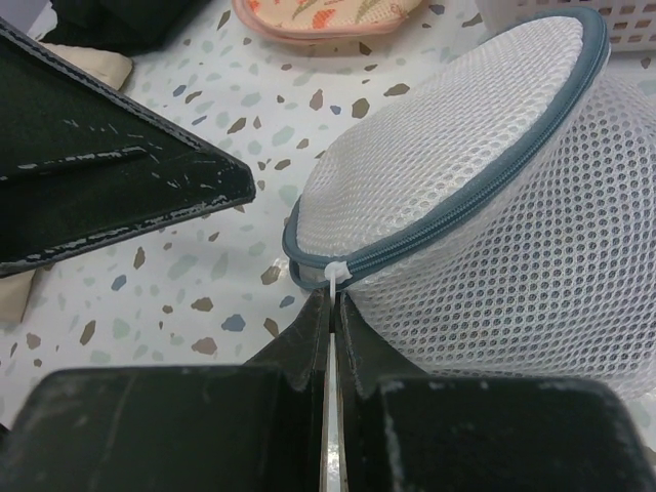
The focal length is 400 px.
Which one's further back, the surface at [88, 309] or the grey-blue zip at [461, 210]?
the surface at [88, 309]
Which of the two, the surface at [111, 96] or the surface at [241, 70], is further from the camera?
the surface at [241, 70]
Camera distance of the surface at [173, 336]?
approx. 29.3 centimetres
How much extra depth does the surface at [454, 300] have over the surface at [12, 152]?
approx. 4.6 centimetres
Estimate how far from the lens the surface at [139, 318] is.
approx. 30.9 centimetres
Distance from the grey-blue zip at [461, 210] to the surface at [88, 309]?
approx. 32.3 centimetres
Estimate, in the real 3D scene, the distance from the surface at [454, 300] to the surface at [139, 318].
approx. 25.5 centimetres
